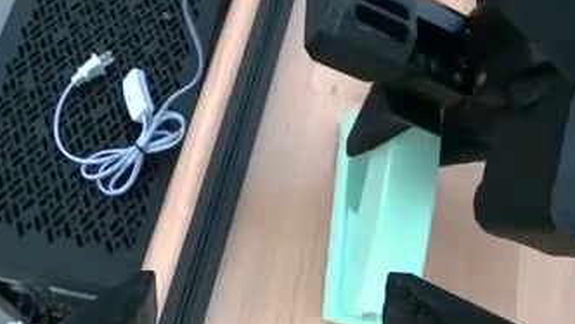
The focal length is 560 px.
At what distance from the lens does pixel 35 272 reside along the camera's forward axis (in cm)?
51.6

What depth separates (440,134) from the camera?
267 millimetres

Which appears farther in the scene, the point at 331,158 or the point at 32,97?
the point at 32,97

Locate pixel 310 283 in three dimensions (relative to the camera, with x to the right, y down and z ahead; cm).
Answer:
(1.1, 6.2, 28.7)

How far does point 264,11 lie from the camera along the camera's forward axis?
339 millimetres

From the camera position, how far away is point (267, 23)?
0.34 m

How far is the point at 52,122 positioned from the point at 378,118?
43.2 cm

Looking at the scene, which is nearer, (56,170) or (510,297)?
(510,297)

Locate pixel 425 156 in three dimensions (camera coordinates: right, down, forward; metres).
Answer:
(0.061, -0.002, 0.265)

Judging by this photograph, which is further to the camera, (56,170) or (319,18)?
(56,170)

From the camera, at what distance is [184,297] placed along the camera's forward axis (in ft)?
0.84

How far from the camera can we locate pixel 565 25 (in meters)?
0.13

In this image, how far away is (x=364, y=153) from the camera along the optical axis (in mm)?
288

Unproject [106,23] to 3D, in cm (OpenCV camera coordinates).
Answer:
(-21.4, -16.3, 64.8)

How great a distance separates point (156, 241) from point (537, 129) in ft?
0.57

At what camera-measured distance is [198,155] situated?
294 millimetres

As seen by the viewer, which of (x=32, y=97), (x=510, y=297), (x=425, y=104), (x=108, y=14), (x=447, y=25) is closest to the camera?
(x=447, y=25)

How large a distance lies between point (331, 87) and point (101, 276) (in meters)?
0.32

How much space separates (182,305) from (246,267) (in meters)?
0.04

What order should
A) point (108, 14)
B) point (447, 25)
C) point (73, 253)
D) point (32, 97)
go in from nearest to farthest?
point (447, 25) < point (73, 253) < point (32, 97) < point (108, 14)

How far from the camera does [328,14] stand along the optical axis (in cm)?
18.9

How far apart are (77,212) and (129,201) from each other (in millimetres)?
53

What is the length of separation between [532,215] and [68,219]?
0.47 metres
